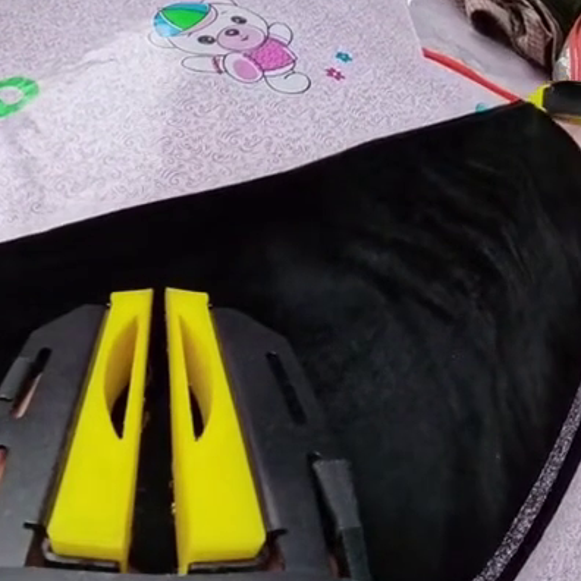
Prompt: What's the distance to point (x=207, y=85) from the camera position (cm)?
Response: I'd say 26.9 cm.

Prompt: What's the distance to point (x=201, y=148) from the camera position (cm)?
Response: I'd say 24.0 cm.

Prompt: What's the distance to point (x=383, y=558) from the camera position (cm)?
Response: I'd say 15.9 cm.

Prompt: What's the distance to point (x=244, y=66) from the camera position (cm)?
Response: I'd say 29.1 cm.

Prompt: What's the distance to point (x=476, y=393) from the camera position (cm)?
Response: I'd say 21.0 cm.

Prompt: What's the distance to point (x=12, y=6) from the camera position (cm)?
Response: I'd say 26.1 cm.

